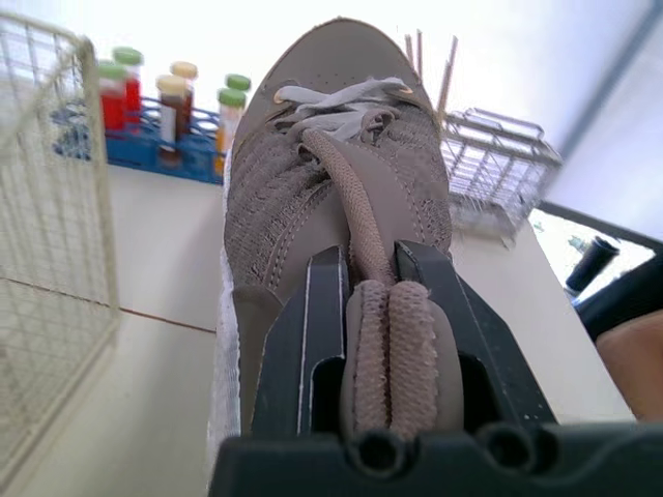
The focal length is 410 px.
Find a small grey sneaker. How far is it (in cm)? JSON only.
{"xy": [335, 165], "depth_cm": 11.0}
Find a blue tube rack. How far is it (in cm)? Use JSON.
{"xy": [132, 147], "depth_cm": 49.8}
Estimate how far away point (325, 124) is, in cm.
15.5
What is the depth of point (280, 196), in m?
0.13
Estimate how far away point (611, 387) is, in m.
0.45
